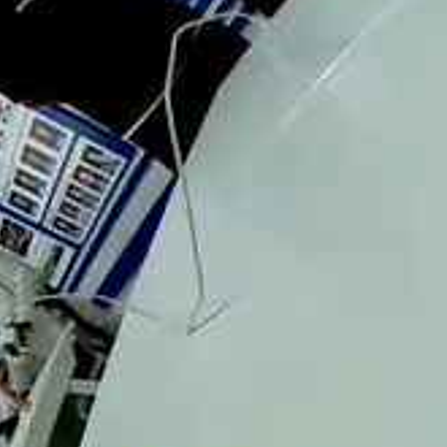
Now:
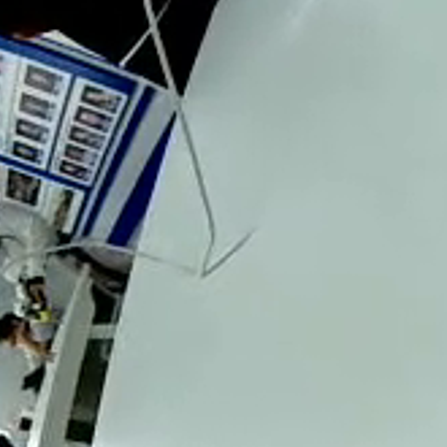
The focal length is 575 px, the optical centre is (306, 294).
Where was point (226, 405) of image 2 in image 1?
[201, 436]
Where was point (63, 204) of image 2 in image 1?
[52, 258]
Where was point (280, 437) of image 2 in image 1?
out of view
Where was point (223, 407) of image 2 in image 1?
[199, 438]
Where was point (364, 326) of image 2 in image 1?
[314, 369]
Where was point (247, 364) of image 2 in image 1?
[222, 402]
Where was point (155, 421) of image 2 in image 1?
out of view
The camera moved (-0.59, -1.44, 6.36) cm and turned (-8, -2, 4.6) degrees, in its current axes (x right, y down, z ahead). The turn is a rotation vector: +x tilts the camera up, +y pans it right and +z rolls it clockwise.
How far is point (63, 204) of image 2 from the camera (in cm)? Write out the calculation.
Match in image 1: (52, 258)
Lens distortion: too large to triangulate
Estimated depth ≈ 353.6 cm
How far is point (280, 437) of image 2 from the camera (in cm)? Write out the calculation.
Match in image 1: out of view, so can't triangulate
Estimated depth ≈ 22.6 cm
